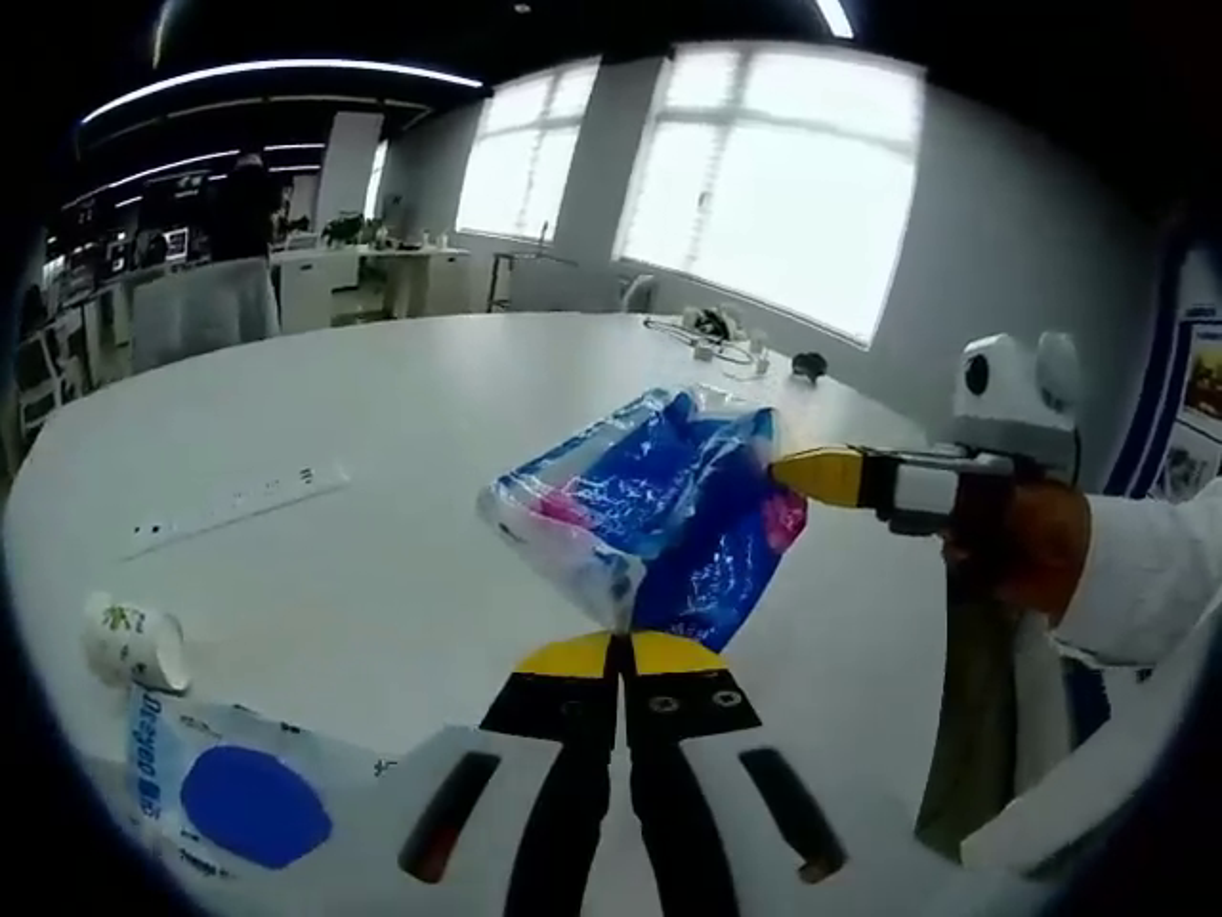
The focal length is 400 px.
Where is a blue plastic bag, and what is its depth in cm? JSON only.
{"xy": [655, 516], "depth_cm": 14.3}
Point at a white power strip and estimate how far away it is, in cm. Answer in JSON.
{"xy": [298, 482], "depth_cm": 30.7}
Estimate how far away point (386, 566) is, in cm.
26.8
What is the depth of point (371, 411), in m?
0.455
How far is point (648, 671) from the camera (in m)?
0.088
